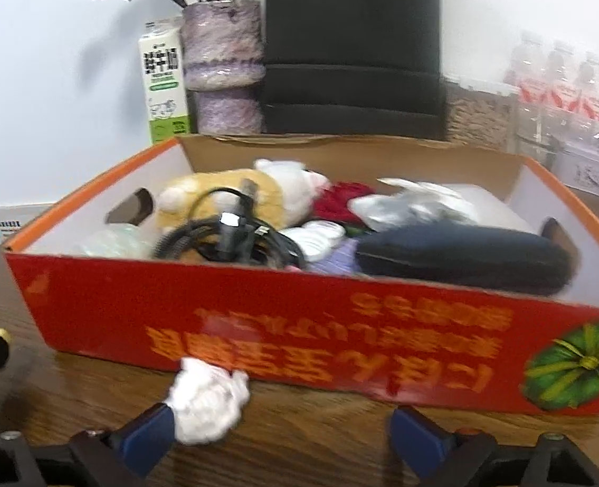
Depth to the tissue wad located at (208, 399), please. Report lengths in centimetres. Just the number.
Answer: 15.3
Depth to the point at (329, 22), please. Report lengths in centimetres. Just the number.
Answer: 50.5
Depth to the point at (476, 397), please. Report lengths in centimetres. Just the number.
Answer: 15.5
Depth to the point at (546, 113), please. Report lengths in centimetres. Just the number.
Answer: 49.4
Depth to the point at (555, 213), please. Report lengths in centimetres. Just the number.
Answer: 24.3
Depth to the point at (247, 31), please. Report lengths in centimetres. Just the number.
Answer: 54.6
